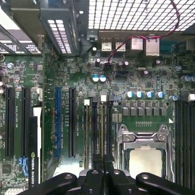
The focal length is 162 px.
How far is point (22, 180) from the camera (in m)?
0.211
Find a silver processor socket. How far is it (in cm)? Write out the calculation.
Pixel: (145, 156)
Edges: (115, 153), (172, 152)
Apparent size = √((172 − 115)² + (153 − 152)²) = 57 px
Real size ≈ 7.5 cm
Depth = focal length × real size ÷ apparent size = 162 × 7.5 ÷ 57 = 21.3 cm
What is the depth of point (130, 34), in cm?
19.0
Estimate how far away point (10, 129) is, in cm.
20.2
